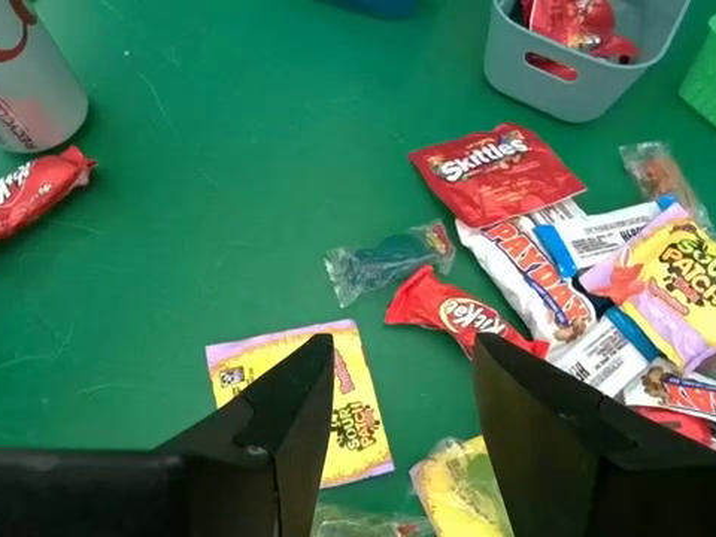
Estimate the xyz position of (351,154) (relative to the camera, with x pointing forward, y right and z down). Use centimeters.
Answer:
(31.1, -0.5, -7.3)

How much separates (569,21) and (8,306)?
15.44 inches

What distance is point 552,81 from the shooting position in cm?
30.4

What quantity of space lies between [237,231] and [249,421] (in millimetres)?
229

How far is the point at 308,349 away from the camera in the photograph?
95 millimetres

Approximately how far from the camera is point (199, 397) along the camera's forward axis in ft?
0.799

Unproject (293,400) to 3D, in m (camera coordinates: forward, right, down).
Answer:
(0.072, -0.010, 0.020)

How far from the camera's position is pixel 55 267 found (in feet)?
0.882

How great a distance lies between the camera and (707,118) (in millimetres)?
333

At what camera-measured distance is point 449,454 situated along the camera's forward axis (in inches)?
9.15

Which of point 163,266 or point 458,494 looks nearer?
point 458,494

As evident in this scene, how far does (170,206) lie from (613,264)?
0.257 m

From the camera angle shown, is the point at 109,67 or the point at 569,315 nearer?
the point at 569,315

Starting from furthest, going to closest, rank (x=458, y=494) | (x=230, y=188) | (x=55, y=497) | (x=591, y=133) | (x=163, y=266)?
1. (x=591, y=133)
2. (x=230, y=188)
3. (x=163, y=266)
4. (x=458, y=494)
5. (x=55, y=497)

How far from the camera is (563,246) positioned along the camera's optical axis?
0.269 m

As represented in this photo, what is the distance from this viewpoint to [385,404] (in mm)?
247

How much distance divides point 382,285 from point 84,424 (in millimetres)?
169

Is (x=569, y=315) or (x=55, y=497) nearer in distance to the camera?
(x=55, y=497)

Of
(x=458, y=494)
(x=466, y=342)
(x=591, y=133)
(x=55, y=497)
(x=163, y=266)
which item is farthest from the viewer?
(x=591, y=133)

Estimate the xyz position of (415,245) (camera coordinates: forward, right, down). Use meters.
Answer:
(0.278, 0.032, -0.013)

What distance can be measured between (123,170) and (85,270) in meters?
0.070

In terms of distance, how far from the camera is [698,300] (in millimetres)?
251

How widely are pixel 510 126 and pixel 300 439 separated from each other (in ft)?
0.973
